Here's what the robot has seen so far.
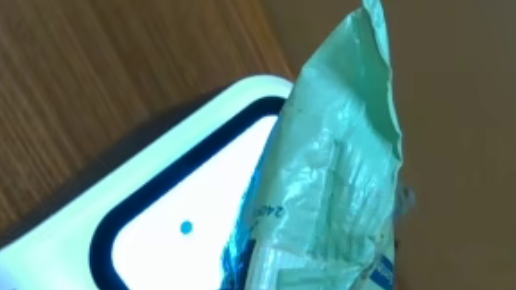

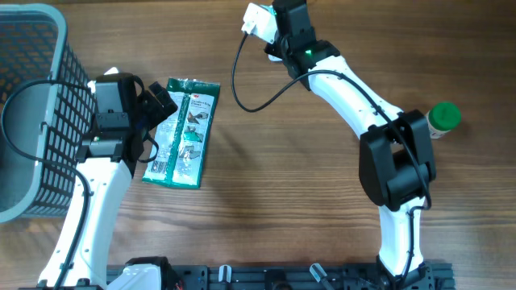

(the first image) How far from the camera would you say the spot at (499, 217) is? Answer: 11.7 inches or so.
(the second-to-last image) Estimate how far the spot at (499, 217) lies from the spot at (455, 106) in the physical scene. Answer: Estimated: 2.6 inches.
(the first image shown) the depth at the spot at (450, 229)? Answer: About 12.7 inches.
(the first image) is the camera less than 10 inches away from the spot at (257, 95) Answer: yes
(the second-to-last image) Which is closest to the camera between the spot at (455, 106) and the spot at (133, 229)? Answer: The spot at (133, 229) is closer to the camera.
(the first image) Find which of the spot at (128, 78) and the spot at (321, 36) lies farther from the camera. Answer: I'd go with the spot at (321, 36).
